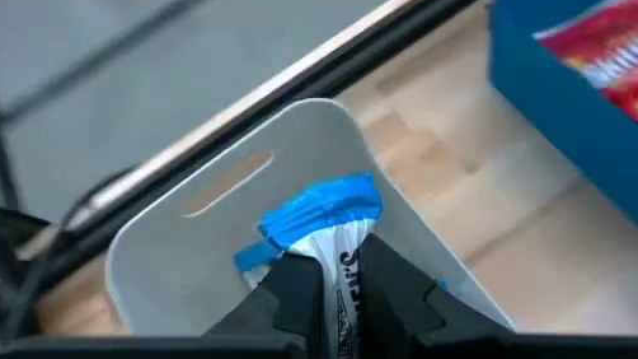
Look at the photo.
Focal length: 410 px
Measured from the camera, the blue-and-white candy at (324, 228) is 9.2 cm away.
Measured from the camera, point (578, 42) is 25.7 cm away.
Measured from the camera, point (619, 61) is 24.5 cm away.
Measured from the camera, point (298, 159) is 22.3 cm away.
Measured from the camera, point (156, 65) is 136.7 cm away.
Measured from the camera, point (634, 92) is 23.7 cm away.
